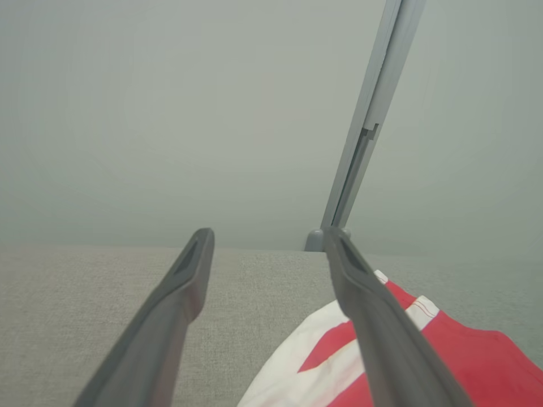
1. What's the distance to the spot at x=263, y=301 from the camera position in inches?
Around 10.4 inches
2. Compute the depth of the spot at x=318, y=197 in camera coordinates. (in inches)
Around 24.7 inches
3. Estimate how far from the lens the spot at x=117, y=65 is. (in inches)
Around 17.3 inches
